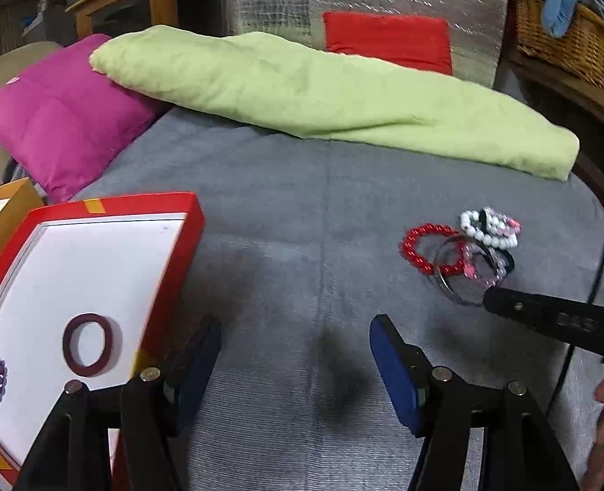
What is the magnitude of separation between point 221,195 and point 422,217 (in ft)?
0.670

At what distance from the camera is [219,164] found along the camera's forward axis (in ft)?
1.048

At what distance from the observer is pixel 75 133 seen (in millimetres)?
286

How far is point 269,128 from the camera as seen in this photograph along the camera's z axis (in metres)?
0.391

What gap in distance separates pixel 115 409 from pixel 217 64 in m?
0.404

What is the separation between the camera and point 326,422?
0.435 ft

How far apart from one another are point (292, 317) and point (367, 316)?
5.1cm

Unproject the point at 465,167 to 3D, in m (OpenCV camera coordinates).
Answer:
(0.237, -0.113, 0.342)

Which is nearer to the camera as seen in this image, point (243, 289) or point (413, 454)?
point (413, 454)

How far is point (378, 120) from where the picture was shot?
356 mm

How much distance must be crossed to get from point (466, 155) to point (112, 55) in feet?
1.889

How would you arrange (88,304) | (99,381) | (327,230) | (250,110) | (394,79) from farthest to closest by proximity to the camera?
(394,79)
(250,110)
(327,230)
(88,304)
(99,381)

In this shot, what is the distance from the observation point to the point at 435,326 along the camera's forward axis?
174 mm

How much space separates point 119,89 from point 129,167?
171 millimetres

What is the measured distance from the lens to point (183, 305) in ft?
0.605

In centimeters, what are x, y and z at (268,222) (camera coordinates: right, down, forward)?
(-3.1, -2.1, 24.9)

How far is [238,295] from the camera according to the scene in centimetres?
19.4

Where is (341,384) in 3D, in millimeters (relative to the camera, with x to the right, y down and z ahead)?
(24, 82, 149)

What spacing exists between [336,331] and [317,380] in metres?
0.036

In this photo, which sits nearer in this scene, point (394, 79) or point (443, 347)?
point (443, 347)

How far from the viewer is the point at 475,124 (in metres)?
0.353

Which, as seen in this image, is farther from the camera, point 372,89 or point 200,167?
point 372,89

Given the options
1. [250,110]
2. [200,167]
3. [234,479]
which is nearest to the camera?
[234,479]
